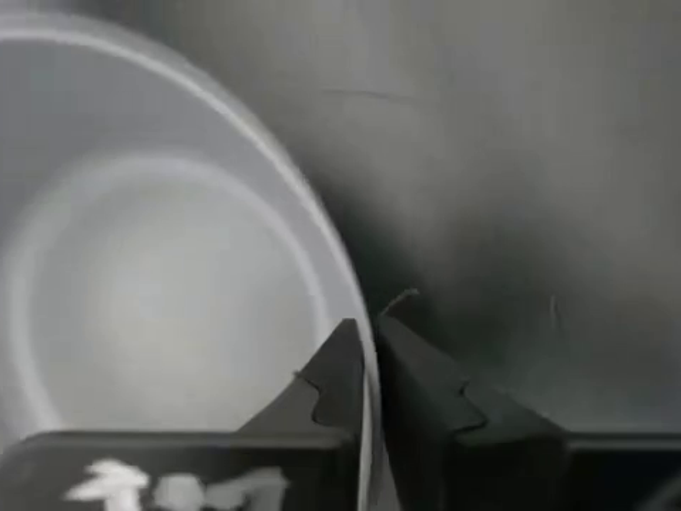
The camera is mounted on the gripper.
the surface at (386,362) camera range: 8.8 cm
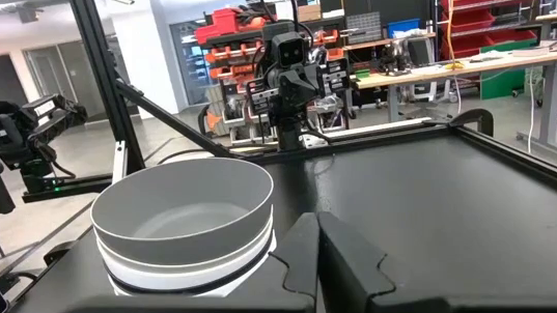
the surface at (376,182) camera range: 55.5 cm
